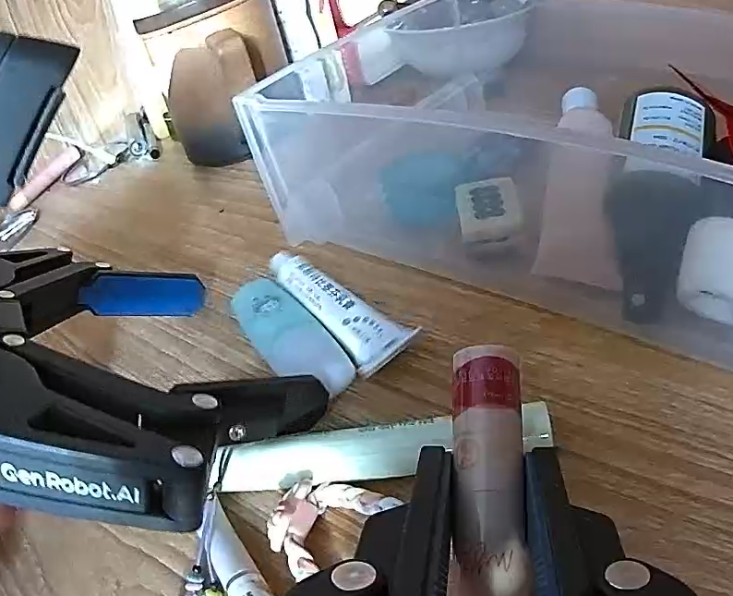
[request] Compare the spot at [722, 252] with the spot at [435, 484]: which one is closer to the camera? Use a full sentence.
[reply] Depth-wise, of the spot at [722, 252] and the spot at [435, 484], the nearer is the spot at [435, 484].
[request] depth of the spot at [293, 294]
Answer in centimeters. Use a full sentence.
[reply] In this image, the depth of the spot at [293, 294] is roughly 22.7 cm.
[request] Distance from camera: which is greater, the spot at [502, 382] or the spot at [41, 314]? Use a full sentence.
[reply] In this photo, of the spot at [502, 382] and the spot at [41, 314], the more distant one is the spot at [41, 314].
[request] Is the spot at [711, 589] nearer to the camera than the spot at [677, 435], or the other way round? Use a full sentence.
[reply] From the camera's viewpoint, the closer of the spot at [677, 435] and the spot at [711, 589] is the spot at [711, 589].
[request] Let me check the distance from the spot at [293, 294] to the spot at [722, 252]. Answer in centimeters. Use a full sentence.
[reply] Measured point to point, the spot at [293, 294] and the spot at [722, 252] are 15.7 cm apart.
